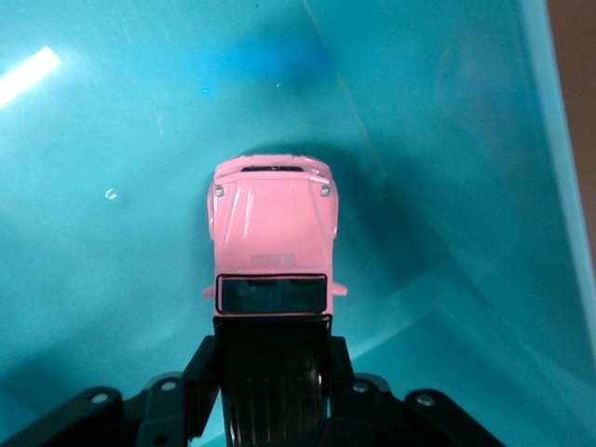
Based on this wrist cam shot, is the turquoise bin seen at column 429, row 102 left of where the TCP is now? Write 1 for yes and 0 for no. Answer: 0
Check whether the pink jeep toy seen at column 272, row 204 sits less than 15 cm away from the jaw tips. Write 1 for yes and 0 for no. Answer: 1
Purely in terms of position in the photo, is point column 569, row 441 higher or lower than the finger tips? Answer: lower
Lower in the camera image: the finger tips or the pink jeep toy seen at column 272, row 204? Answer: the finger tips
